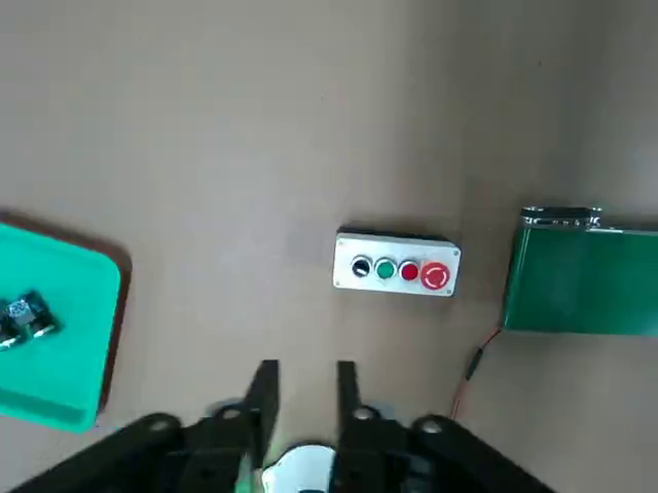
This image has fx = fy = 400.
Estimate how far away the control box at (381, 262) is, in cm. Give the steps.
Physical span ≈ 17.1 cm
Opposite edges: (334, 259), (458, 269)
Span in the image = √((458 − 334)² + (269 − 259)²) = 124 px
Depth = focal length × physical span / span in the image = 400 × 17.1 / 124 = 55.2 cm
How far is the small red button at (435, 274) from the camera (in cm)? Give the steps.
Physical span ≈ 3.8 cm
Opposite edges: (435, 262), (435, 290)
Span in the image = 290 − 262 = 28 px
Depth = focal length × physical span / span in the image = 400 × 3.8 / 28 = 54.3 cm
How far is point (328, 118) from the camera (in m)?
0.56
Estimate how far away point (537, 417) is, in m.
0.69
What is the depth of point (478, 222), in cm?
59.5
